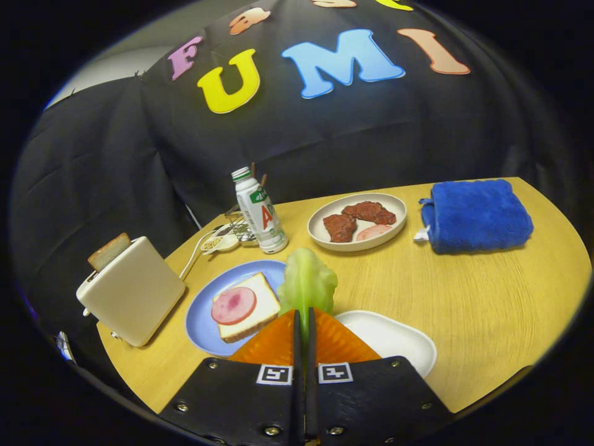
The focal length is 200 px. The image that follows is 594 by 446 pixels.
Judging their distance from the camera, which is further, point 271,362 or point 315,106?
point 315,106

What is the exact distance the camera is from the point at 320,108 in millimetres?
557

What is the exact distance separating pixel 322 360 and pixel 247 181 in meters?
0.362

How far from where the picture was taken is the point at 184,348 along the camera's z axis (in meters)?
0.231

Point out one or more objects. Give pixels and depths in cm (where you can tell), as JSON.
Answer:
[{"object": "towel", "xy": [476, 214], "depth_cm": 21.3}, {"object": "toaster", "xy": [133, 291]}, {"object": "leafy greens", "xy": [305, 284], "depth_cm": 15.0}, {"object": "desk", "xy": [458, 297], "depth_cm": 17.0}]

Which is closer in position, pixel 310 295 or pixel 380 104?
pixel 310 295

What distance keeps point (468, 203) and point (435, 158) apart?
375mm

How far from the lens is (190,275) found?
1.478 ft

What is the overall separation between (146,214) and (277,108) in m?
0.878

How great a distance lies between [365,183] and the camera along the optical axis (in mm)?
649

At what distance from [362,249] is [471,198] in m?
0.220

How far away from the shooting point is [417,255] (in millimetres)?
270

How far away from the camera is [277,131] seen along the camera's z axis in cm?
65.2

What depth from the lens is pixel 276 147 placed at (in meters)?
0.688

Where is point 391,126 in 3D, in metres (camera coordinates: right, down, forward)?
(0.285, -0.346, 0.507)

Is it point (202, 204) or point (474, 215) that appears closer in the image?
point (474, 215)

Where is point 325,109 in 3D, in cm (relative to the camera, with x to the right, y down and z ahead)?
(8.6, -42.1, 55.3)

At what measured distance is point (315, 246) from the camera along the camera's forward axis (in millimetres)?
403
